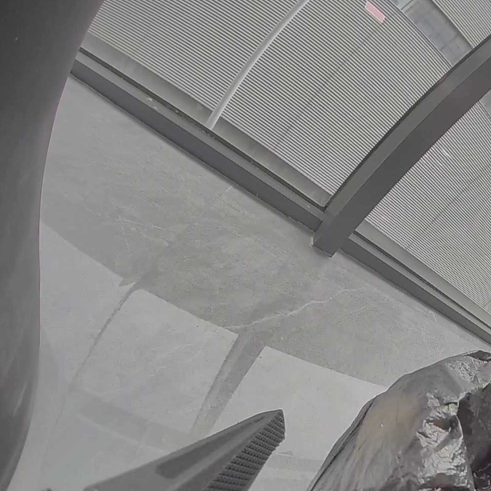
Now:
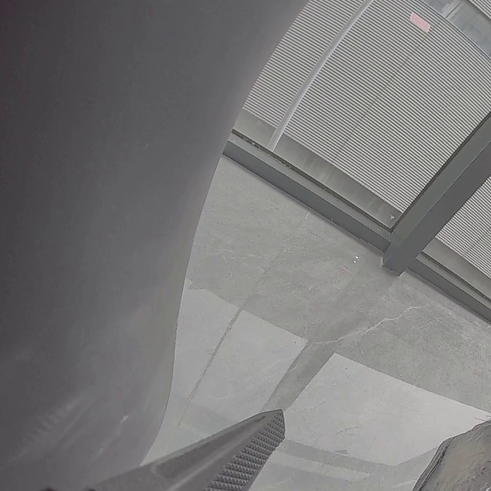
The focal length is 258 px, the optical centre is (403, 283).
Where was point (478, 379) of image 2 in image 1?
[419, 366]
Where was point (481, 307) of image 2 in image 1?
[421, 292]
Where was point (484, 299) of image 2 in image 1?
[424, 284]
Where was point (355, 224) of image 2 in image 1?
[283, 200]
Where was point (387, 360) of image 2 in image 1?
[313, 347]
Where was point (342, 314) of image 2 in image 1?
[259, 295]
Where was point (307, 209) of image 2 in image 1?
[229, 183]
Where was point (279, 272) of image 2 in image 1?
[186, 246]
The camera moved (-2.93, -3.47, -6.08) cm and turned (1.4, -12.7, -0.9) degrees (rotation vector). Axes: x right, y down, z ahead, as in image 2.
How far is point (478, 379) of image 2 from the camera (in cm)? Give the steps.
Same point in image 1: (419, 366)
Lens distortion: too large to triangulate
Depth ~ 67.4 cm
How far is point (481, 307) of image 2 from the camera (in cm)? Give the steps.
Same point in image 1: (421, 292)
Lens distortion: small
Corrected for the turn = (421, 292) rotated by (-1.4, 12.7, 0.9) degrees = (480, 300)
Disparity in y = 300 - 307 = -7 px, too small to triangulate
Depth ~ 101.0 cm
